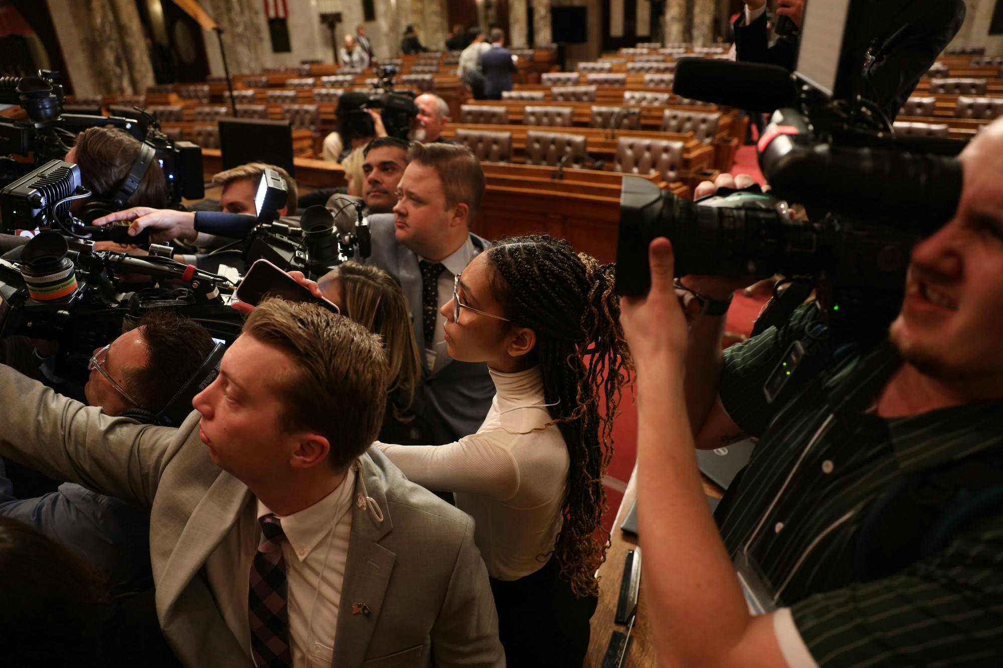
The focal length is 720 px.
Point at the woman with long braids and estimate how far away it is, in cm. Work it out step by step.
Pixel: (535, 437)
Edges: (532, 236), (535, 663)
Span in the image = √((535 - 532)² + (663 - 236)²) = 427 px
Actual span ≈ 70.0 cm
Distance from the camera = focal length · actual span / span in the image = 720 · 70.0 / 427 = 118.0 cm
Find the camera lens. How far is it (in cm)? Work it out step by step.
Pixel: (47, 267)
Edges: (42, 232), (53, 299)
Span in the image = √((53 - 42)² + (299 - 232)²) = 68 px
Actual span ≈ 10.7 cm
Distance from the camera = focal length · actual span / span in the image = 720 · 10.7 / 68 = 113.3 cm
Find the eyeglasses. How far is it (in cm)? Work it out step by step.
Pixel: (100, 369)
Edges: (94, 353), (134, 405)
Span in the image = √((134 - 94)² + (405 - 353)²) = 66 px
Actual span ≈ 10.9 cm
Distance from the camera = focal length · actual span / span in the image = 720 · 10.9 / 66 = 118.9 cm
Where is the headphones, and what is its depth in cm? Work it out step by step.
Pixel: (181, 394)
Edges: (144, 423), (225, 346)
Span in the image = √((225 - 144)² + (423 - 346)²) = 112 px
Actual span ≈ 18.2 cm
Distance from the camera = focal length · actual span / span in the image = 720 · 18.2 / 112 = 117.0 cm
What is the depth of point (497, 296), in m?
1.17
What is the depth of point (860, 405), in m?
0.70
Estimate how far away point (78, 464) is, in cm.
106.2
